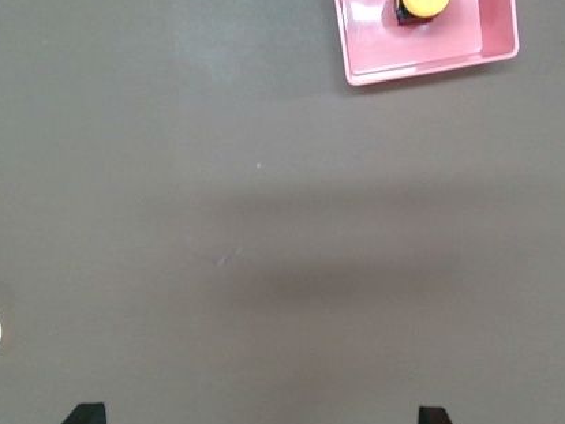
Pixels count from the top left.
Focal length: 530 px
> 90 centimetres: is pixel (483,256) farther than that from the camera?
no
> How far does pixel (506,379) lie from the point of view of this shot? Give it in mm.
569 millimetres
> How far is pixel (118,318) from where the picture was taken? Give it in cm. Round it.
58 centimetres
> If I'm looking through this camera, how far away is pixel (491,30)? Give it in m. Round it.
0.47 metres
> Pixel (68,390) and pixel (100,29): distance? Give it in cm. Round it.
40 centimetres
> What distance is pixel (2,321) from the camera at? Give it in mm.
593 millimetres
